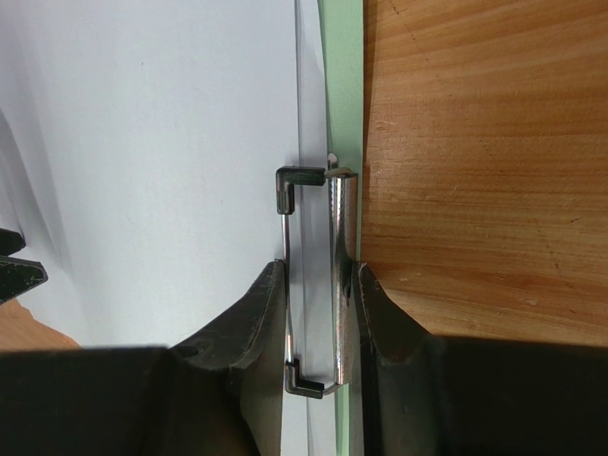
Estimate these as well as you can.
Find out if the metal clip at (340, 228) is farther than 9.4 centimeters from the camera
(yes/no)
yes
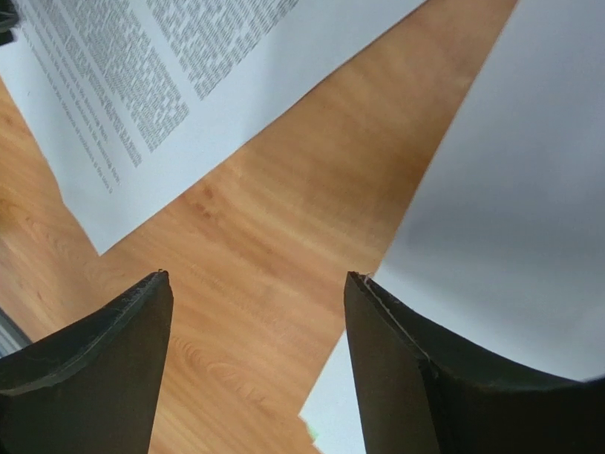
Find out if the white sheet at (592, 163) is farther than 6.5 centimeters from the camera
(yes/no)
yes
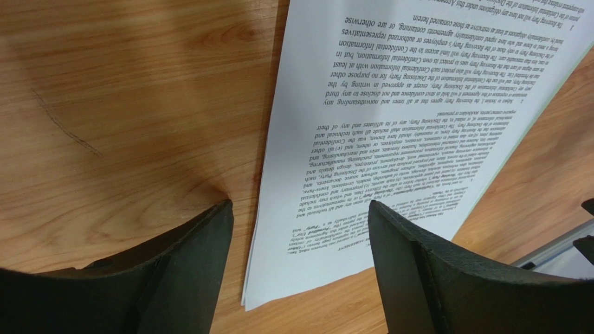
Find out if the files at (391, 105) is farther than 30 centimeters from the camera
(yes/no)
no
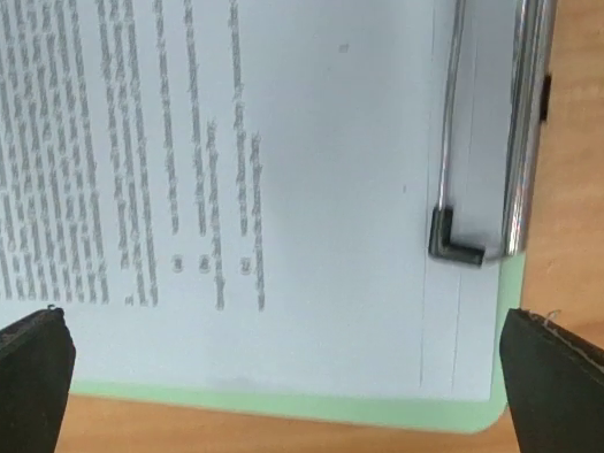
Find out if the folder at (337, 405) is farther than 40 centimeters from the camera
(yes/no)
no
